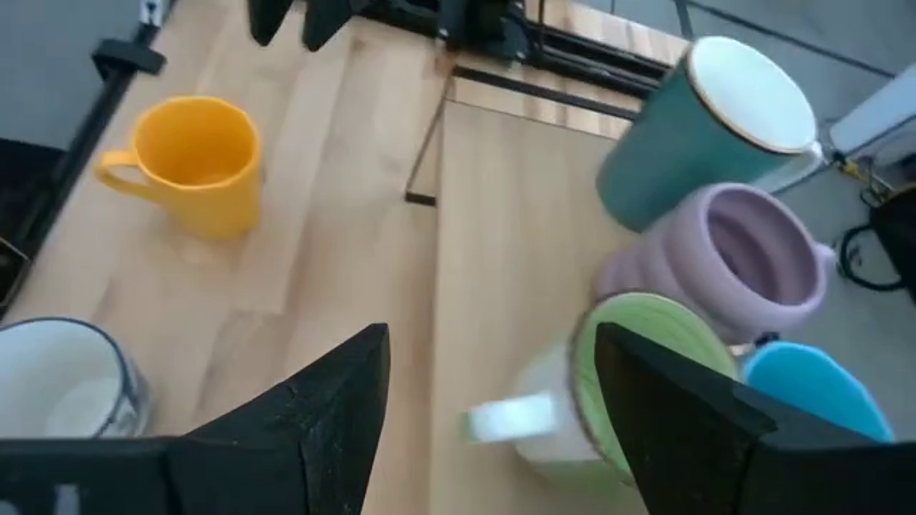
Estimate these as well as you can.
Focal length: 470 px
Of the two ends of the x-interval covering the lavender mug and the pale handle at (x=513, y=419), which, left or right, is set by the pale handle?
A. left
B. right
A

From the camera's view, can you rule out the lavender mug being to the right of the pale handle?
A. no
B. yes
A

